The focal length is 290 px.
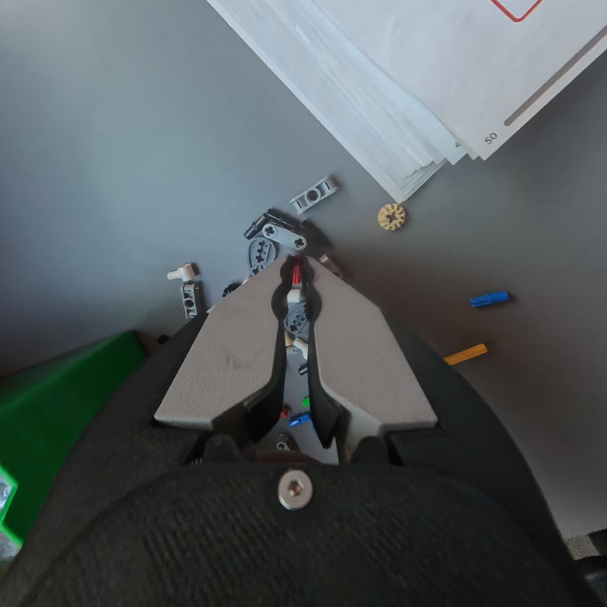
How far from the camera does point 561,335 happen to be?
0.508 ft

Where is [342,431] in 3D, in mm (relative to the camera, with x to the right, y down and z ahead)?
(9, 31, 73)

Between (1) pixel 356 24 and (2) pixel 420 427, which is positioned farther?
(1) pixel 356 24

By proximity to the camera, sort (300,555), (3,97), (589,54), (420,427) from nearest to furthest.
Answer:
(300,555), (420,427), (589,54), (3,97)

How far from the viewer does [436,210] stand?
138mm

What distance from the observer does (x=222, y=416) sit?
0.066 metres

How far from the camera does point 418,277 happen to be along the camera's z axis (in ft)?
0.500

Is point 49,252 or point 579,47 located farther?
point 49,252

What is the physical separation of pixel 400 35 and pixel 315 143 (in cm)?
4.9

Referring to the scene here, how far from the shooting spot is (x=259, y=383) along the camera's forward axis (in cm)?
7.4

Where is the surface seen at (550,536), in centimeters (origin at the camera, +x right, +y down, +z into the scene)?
(4.0, 3.8, 5.1)

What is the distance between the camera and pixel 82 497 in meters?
0.054

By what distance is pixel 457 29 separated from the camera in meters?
0.101

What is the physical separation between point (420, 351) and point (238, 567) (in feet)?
0.205

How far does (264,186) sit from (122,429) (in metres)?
0.119

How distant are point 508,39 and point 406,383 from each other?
0.124 meters

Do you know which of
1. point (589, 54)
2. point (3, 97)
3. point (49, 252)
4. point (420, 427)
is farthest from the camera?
point (49, 252)

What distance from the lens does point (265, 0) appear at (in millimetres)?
110

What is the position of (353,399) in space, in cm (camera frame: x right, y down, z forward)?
(1.2, 2.2, 7.0)

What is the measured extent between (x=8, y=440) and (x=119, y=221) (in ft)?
0.364

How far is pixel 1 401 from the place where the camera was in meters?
0.132

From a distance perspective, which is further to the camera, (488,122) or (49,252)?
(49,252)

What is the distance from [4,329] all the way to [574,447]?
0.383 m
